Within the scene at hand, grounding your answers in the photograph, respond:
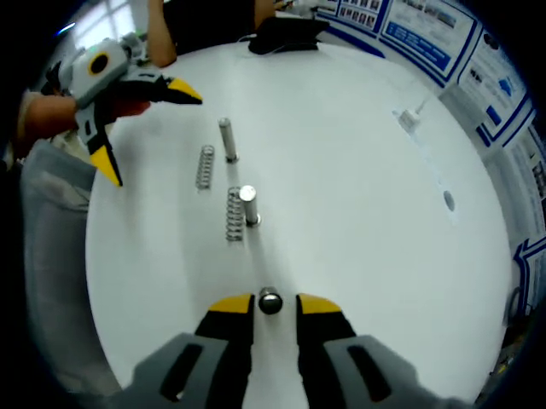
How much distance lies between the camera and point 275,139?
218 mm

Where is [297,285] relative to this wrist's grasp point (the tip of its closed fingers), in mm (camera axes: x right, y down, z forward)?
(16, 8, 30)

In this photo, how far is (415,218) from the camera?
0.191 m

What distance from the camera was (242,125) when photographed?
225mm

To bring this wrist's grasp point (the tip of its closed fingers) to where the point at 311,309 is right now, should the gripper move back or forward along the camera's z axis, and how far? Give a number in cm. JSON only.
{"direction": "back", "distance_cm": 4.6}

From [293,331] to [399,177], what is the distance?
9.49 inches

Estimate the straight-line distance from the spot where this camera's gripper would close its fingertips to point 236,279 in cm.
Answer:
4.9

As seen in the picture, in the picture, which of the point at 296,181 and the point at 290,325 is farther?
the point at 296,181

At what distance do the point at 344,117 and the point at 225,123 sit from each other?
0.201 metres

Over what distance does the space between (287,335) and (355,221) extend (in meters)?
0.137

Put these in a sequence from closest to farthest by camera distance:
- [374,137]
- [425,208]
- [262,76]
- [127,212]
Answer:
[127,212], [425,208], [374,137], [262,76]

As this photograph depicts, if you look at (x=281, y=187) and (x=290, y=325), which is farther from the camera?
(x=281, y=187)

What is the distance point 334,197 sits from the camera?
19.2cm

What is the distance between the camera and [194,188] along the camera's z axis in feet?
0.605

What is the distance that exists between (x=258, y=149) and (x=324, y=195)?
9.6cm

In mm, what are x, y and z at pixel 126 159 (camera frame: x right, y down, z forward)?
(-228, -77, 196)

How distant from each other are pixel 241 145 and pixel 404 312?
28.8 cm

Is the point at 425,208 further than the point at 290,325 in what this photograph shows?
Yes

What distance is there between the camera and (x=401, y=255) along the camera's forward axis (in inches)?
6.75

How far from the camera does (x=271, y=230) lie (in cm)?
17.4

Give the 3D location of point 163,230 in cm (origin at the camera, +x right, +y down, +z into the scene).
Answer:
(-12.0, 2.2, 16.4)

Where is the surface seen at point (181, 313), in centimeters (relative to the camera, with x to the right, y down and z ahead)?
(-9.2, 10.1, 13.5)

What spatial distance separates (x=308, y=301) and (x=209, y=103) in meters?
0.303

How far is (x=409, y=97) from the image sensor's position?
345 mm

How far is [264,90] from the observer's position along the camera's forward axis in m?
0.264

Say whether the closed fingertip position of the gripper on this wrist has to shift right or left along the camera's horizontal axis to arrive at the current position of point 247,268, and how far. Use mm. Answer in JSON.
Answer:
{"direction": "left", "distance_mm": 30}

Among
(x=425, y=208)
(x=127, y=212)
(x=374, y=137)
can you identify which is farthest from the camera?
(x=374, y=137)
